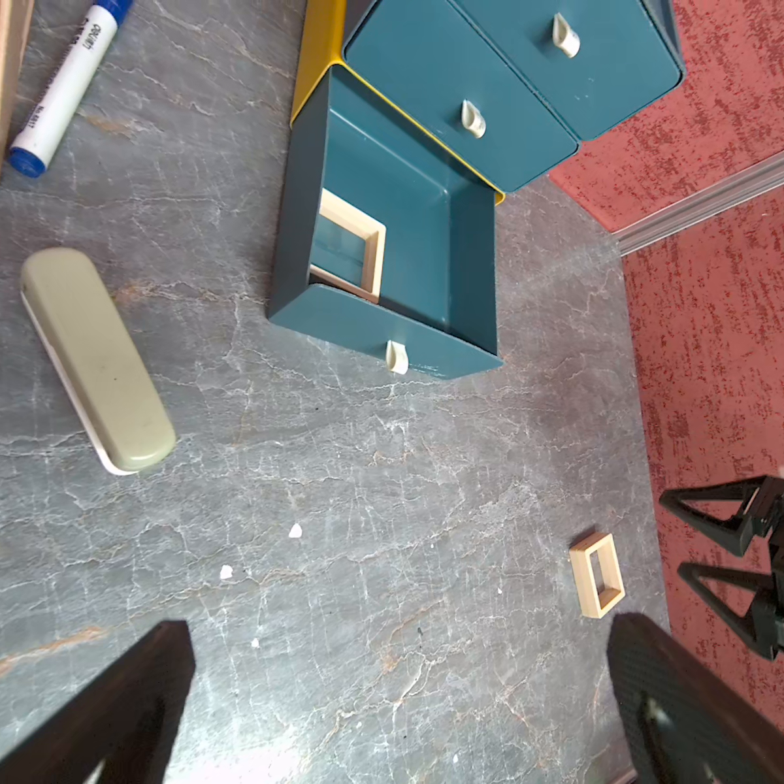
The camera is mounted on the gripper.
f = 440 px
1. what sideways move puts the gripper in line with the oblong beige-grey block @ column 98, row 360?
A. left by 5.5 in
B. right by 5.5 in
A
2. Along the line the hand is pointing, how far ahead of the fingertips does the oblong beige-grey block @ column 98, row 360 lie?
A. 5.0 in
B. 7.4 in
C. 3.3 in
A
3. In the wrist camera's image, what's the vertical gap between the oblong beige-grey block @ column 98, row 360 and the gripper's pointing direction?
Up by 0.3 in.
